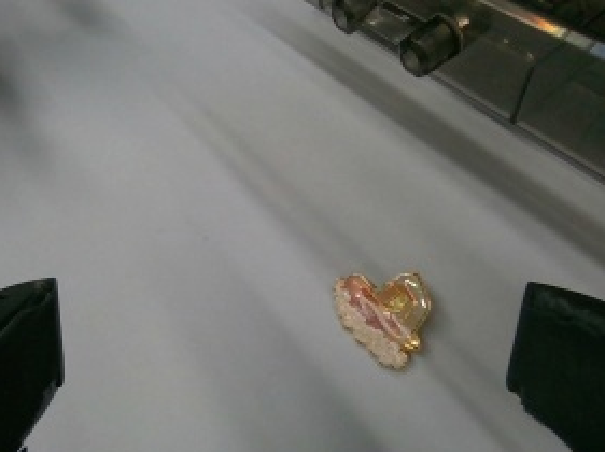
Q1. Looking at the picture, what's the actual width of the small gold pin in centimetres? Tell me briefly.
A1. It measures about 3 centimeters.

Q2. Let me know the depth of the small gold pin. (Unit: centimetres) Tell me briefly.
A2. It's 16 centimeters away.

